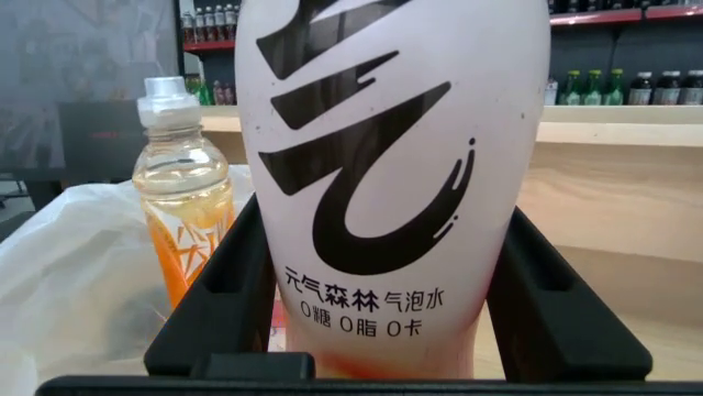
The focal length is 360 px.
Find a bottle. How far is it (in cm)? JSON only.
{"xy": [397, 165], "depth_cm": 6.3}
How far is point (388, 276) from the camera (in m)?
0.074
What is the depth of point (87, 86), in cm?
45.1
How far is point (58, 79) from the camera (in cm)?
45.1
